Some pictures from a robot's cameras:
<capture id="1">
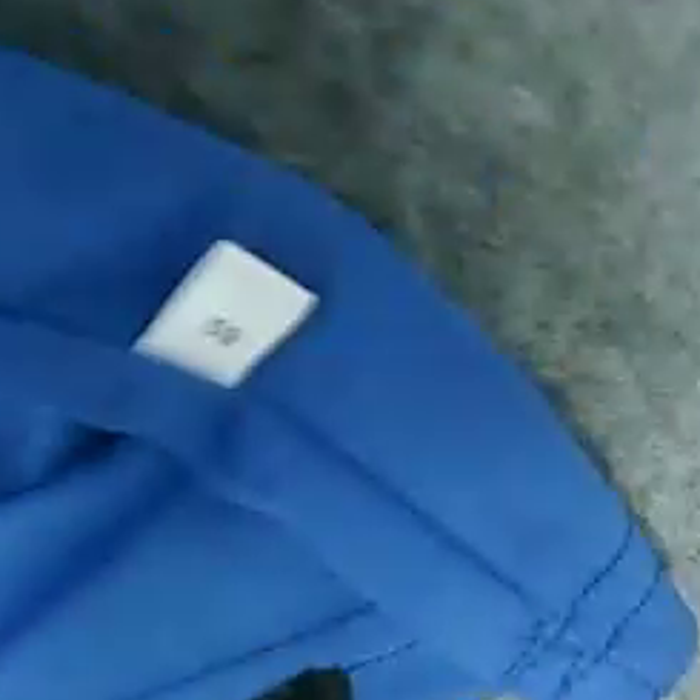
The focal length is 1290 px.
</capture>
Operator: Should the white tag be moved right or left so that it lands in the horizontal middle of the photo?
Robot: right
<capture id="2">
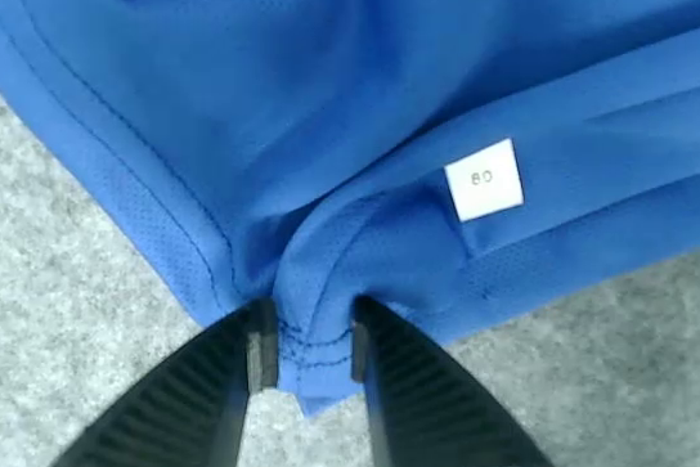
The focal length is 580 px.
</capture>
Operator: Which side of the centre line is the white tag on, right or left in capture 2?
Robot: right
